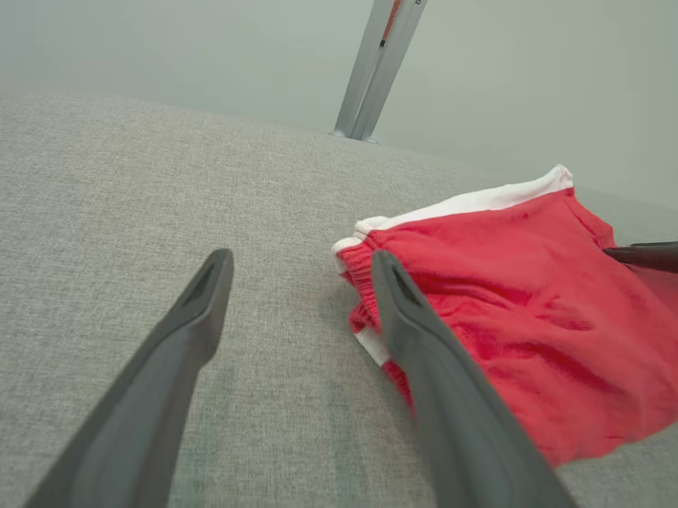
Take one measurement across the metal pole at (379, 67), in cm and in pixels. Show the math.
Real size ~ 7.7 cm
Edges: (355, 59), (397, 73)
Size in pixels = sqrt((397 - 355)**2 + (73 - 59)**2) = 44 px
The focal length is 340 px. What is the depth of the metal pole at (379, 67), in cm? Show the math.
Distance = focal length * real size / size in pixels = 340 * 7.7 / 44 = 59.5 cm
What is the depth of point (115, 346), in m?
0.143
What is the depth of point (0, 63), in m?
0.557
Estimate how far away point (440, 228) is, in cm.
16.8
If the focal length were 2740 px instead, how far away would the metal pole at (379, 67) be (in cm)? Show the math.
Distance = focal length * real size / size in pixels = 2740 * 7.7 / 44 = 479.5 cm
